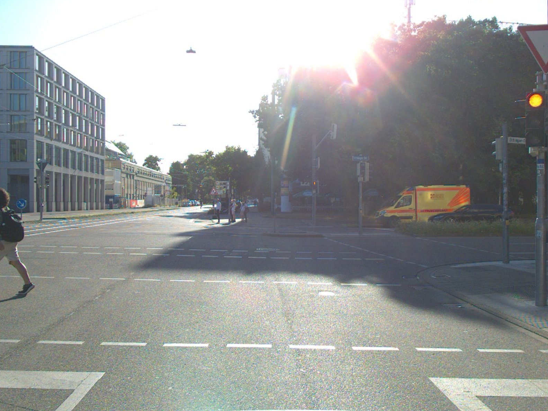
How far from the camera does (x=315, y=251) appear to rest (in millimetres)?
18474

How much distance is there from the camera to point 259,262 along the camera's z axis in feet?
49.0

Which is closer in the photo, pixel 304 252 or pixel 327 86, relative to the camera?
pixel 304 252

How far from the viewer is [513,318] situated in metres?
8.06

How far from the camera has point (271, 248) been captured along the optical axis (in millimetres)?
19066

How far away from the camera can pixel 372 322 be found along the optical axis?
764cm

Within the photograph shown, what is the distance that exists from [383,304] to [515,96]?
38.8 m

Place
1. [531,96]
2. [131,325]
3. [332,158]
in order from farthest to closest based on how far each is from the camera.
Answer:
[332,158]
[531,96]
[131,325]

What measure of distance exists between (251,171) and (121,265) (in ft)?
205

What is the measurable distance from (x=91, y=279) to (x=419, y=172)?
119 ft

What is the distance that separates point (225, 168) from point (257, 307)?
6980 centimetres

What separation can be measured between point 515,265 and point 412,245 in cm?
681

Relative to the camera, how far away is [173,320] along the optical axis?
7.51 meters

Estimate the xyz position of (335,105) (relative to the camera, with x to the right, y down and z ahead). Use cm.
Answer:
(530, -819, 4800)

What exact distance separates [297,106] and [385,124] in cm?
1390

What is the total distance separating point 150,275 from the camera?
38.7ft

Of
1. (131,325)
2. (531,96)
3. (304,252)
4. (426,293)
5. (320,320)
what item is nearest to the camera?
(131,325)

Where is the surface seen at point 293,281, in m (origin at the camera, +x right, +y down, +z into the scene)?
(0.39, 1.47, 11.43)

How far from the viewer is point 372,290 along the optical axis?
10463mm

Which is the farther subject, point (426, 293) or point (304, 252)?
point (304, 252)

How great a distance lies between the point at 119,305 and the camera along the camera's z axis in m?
8.36

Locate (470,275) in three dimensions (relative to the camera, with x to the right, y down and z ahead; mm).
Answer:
(4283, 1455, 12224)
